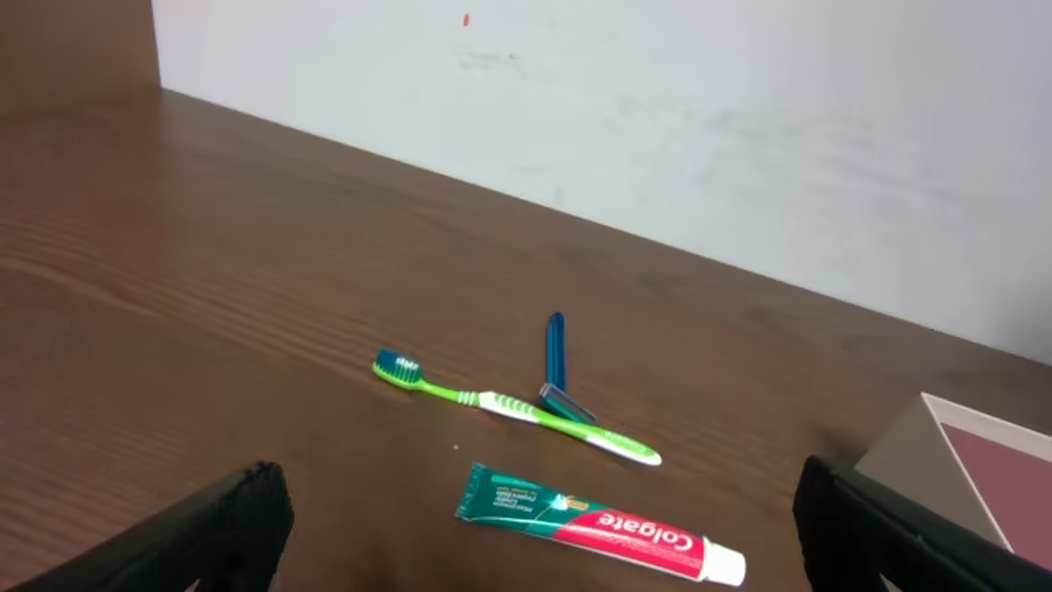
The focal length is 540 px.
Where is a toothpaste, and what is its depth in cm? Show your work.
Pixel: (505, 502)
Endpoints: (597, 552), (612, 508)
Apparent span = √((612 - 597)² + (552 - 508)²) = 46 px
Real span ≈ 2.2 cm
Depth = focal length × real span / apparent span = 540 × 2.2 / 46 = 25.8 cm
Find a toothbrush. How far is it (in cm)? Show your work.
Pixel: (396, 369)
Endpoints: (376, 361), (659, 465)
Apparent span = √((659 - 376)² + (465 - 361)²) = 302 px
Real span ≈ 18.5 cm
Depth = focal length × real span / apparent span = 540 × 18.5 / 302 = 33.1 cm
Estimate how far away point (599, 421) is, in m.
0.348
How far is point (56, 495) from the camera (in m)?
0.227
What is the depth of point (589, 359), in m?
0.400
